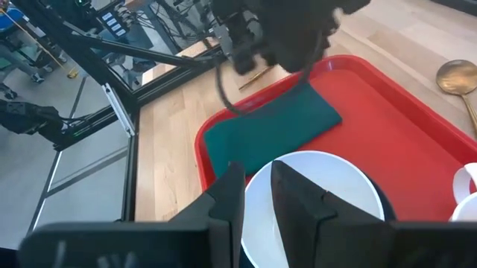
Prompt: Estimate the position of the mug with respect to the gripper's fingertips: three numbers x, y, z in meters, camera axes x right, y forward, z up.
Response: (0.174, 0.085, -0.048)

